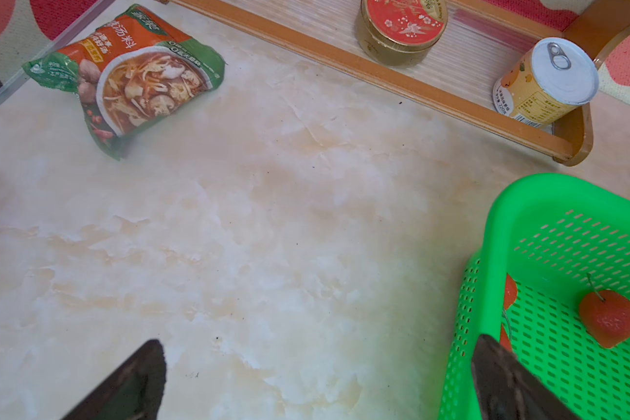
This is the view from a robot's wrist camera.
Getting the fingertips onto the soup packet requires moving 16.2 cm to the left, 2.9 cm up and 25.0 cm forward.
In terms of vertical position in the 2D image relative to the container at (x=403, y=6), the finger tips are further down.
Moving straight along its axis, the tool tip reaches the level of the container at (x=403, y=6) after 33.8 cm.
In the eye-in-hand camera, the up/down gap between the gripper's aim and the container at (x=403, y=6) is 7.5 cm up.
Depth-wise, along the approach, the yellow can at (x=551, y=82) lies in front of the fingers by 26.8 cm.
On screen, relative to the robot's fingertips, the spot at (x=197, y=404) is lower.
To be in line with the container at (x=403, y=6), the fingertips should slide 9.9 cm to the right.
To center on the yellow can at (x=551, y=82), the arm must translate right.
